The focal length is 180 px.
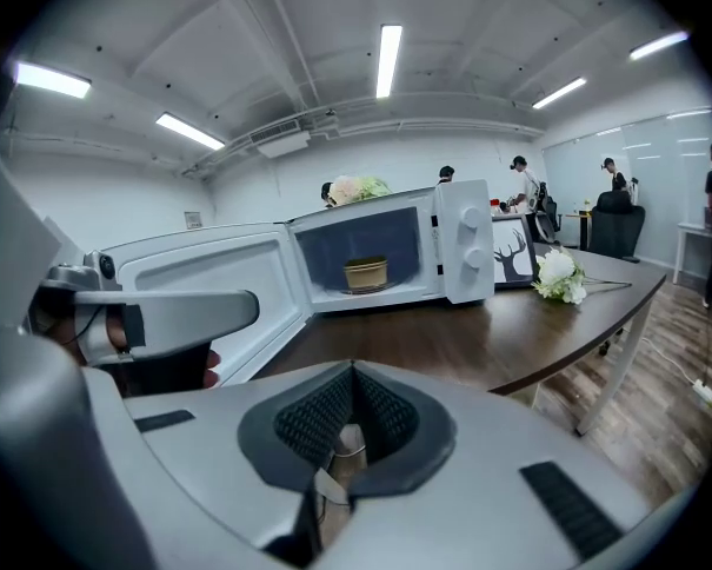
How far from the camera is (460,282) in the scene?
13.11 inches

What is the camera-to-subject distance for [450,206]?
0.953 feet

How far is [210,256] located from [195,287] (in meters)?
0.052

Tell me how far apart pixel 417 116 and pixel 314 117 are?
6.214 ft

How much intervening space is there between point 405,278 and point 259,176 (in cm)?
435.5

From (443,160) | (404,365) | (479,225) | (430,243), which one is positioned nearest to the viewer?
(404,365)

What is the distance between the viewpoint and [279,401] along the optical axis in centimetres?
6.6

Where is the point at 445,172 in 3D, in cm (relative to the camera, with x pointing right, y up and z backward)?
(137.6, 171.8, -226.2)

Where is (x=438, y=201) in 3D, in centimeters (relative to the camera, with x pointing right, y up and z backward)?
(16.2, 16.3, -31.0)

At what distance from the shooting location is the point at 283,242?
36.9 cm

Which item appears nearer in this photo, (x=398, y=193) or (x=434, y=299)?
(x=398, y=193)

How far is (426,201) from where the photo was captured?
32.5 centimetres

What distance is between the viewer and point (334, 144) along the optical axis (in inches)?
119.01

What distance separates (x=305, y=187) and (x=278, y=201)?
67.9 cm

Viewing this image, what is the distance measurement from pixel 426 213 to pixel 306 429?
0.379 metres

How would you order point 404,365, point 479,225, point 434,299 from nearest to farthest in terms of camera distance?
point 404,365
point 479,225
point 434,299

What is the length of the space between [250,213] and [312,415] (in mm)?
4553

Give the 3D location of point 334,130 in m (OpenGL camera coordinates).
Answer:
(-0.403, 2.855, -2.620)

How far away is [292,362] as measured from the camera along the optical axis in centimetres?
30.3

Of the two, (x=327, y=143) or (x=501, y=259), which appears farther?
(x=327, y=143)

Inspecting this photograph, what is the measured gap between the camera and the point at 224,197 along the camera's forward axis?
11.332ft

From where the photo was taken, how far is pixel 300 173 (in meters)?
3.254

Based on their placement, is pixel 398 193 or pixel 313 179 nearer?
pixel 398 193
